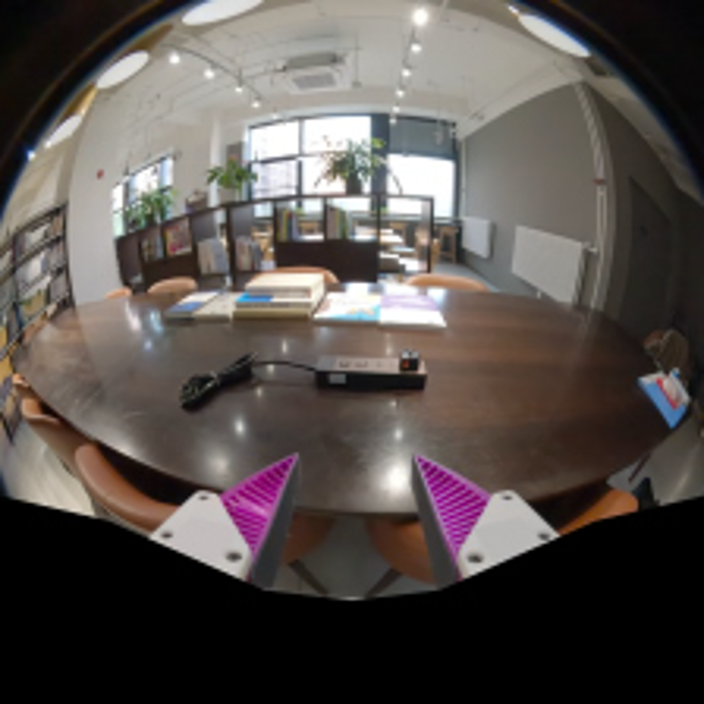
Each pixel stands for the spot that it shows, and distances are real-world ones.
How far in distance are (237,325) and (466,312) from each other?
76.0 cm

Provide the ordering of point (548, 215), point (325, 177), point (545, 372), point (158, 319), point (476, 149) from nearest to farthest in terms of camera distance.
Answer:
1. point (545, 372)
2. point (158, 319)
3. point (325, 177)
4. point (548, 215)
5. point (476, 149)

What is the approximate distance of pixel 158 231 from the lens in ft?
6.47

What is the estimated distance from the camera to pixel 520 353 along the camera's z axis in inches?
25.43

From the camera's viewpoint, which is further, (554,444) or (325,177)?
(325,177)

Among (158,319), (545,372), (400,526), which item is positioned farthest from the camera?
(158,319)

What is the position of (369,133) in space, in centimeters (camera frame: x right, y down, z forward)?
(39.5, -512.6, 494.4)

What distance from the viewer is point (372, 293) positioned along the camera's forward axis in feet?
3.29

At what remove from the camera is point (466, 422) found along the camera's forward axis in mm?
438

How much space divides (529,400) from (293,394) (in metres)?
0.48

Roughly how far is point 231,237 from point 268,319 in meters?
1.55

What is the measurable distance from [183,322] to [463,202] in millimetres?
6432

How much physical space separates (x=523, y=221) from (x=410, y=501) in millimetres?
4149

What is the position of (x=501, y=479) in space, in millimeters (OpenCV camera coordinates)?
(217, 187, 326)

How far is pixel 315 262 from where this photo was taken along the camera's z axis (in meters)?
1.98

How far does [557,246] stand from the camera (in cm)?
222.4

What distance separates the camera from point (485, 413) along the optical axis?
1.497ft

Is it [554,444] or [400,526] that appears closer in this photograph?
[400,526]

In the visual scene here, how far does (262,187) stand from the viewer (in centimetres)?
568.1

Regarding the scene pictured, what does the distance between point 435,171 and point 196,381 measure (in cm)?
687.6

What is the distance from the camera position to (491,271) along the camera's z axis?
4.34 m

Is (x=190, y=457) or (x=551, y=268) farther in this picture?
(x=551, y=268)

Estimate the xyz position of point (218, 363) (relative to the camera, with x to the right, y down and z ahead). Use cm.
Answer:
(-31.9, 2.8, 60.1)
